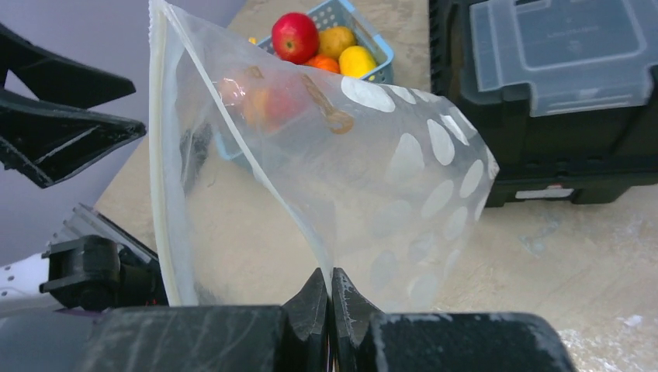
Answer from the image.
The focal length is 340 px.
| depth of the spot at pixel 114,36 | 64.7 centimetres |
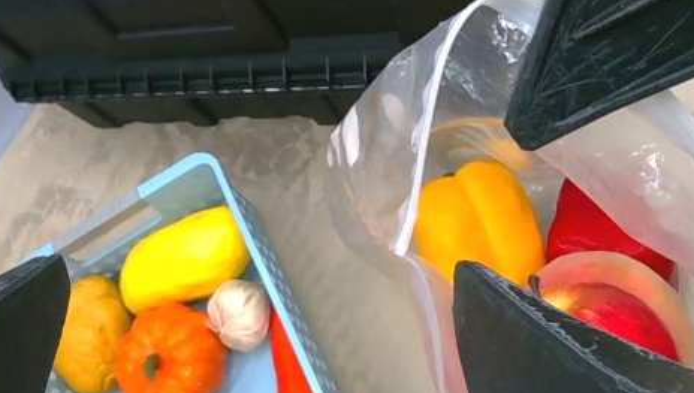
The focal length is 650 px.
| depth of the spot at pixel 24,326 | 11.9 centimetres |
